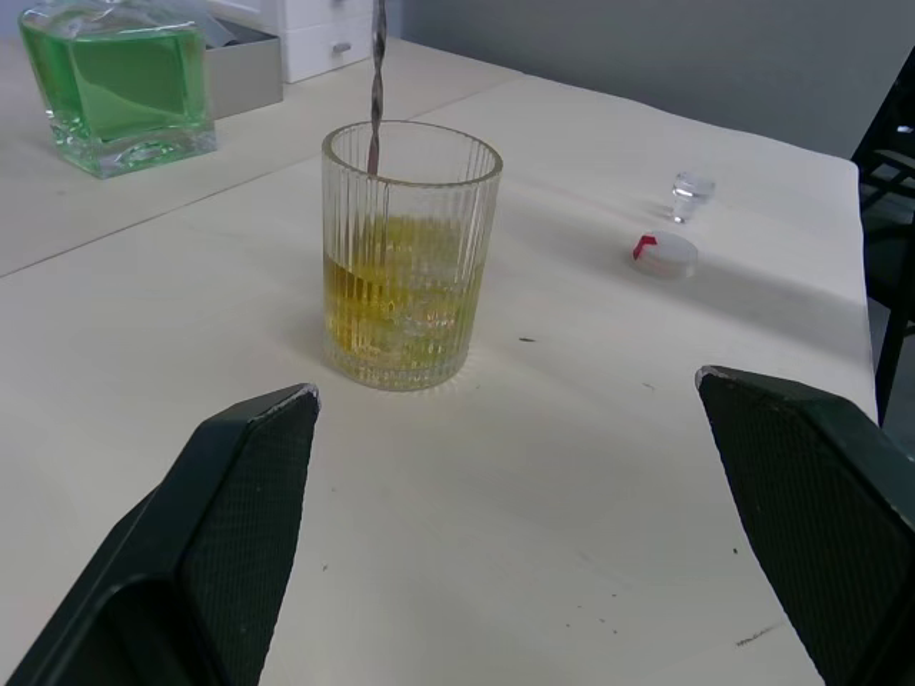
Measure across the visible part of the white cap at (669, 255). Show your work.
Physical span: about 3.9 cm
Opposite edges: (635, 249), (697, 261)
Apparent span = sqrt((697 - 635)^2 + (261 - 249)^2) = 63 px
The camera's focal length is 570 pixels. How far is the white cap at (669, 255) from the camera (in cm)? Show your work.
Distance = focal length * physical span / apparent span = 570 * 3.9 / 63 = 35.3 cm
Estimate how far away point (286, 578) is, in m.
0.081
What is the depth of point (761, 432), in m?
0.082
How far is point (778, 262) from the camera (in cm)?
39.6
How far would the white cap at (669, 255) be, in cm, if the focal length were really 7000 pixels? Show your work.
Distance = focal length * physical span / apparent span = 7000 * 3.9 / 63 = 433.3 cm
